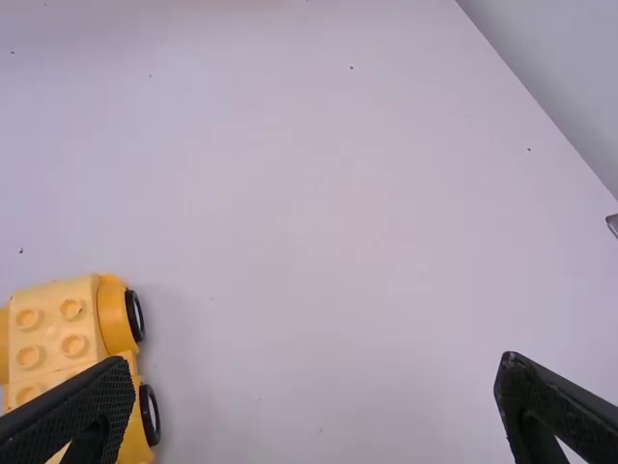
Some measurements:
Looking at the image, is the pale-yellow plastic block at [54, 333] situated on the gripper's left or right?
Left.
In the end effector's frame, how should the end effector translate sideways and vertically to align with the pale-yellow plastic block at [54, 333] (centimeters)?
Left: 10.8 centimeters; down: 3.3 centimeters.
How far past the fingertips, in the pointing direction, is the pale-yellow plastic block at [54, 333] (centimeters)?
5.4 centimeters.
